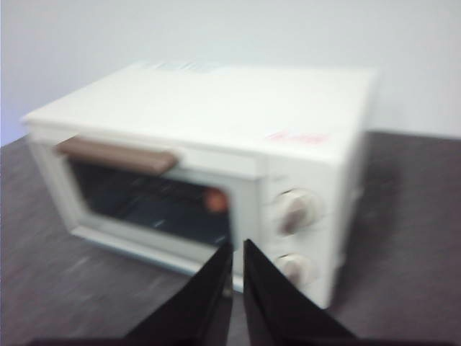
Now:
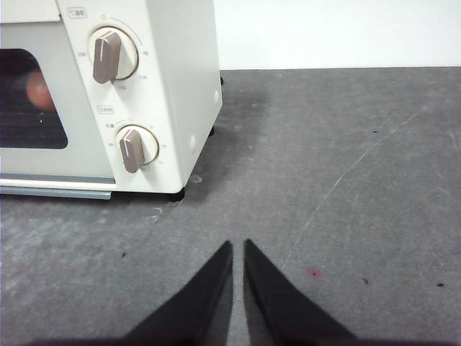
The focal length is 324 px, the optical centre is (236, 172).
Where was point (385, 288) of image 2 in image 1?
out of view
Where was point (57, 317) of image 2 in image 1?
out of view
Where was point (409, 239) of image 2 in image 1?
out of view
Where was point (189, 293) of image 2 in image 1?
on the gripper
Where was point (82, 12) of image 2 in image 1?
[278, 180]
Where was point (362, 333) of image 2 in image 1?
out of view
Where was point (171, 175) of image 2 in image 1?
[320, 296]
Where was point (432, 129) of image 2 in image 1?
out of view
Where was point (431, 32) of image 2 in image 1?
out of view
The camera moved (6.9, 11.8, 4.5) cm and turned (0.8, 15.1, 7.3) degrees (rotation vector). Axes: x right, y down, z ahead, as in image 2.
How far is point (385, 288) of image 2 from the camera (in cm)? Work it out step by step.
In image 1: out of view, so can't triangulate
Depth by eye ~ 23.9 cm
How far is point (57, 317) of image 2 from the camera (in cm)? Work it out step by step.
In image 1: out of view, so can't triangulate
Depth by eye ~ 23.1 cm
